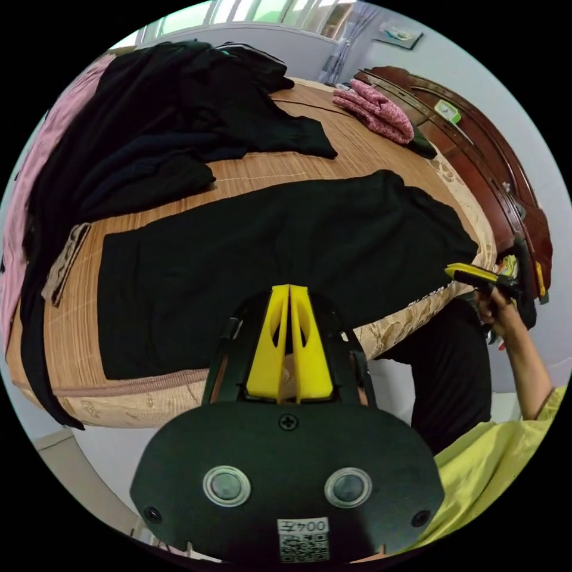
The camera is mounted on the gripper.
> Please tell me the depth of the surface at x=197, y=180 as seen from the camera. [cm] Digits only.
17.9
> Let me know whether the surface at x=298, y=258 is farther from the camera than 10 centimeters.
Yep.
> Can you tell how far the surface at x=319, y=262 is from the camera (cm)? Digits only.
19.3
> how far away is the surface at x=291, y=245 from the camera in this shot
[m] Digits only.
0.190
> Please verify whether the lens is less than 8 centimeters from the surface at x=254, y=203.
Nope.
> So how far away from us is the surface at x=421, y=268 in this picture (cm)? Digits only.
23.7
